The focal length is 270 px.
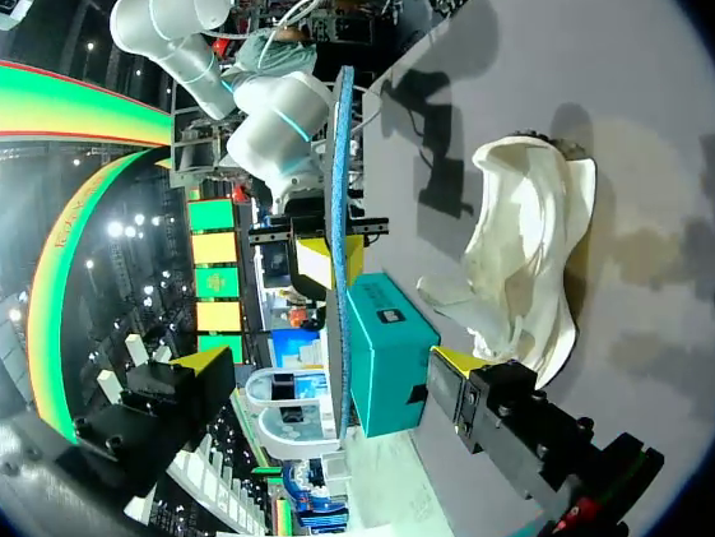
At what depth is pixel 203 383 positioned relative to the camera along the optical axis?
0.242ft

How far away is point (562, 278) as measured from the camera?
0.208 meters

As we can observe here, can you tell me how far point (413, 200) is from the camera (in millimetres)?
590

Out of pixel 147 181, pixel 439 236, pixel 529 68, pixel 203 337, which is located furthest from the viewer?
pixel 203 337

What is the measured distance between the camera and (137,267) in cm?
465.6

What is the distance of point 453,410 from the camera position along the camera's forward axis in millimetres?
82

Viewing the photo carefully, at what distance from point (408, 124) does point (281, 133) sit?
13.68 inches

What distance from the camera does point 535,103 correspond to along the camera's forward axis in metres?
0.216

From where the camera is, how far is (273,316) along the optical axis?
287.19 inches

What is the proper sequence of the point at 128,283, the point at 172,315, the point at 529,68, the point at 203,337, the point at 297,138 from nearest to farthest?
the point at 529,68 → the point at 297,138 → the point at 128,283 → the point at 172,315 → the point at 203,337

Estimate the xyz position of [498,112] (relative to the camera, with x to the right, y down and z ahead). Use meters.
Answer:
(0.194, -0.204, 0.282)

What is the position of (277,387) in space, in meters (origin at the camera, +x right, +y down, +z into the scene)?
(-1.908, 2.909, 5.923)

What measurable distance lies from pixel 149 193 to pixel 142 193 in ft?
0.974

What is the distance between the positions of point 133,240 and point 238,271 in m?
3.098

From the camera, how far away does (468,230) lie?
402 mm

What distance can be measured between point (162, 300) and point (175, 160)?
549.6 centimetres

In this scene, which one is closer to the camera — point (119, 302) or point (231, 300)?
point (119, 302)

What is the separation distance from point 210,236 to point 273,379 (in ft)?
13.558

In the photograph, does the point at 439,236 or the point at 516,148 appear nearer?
the point at 516,148

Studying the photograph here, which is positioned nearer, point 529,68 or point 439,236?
point 529,68

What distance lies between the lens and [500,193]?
0.231 metres

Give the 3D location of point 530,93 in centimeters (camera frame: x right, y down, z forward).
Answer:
(20.8, -19.9, 21.7)

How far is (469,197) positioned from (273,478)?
8748 mm
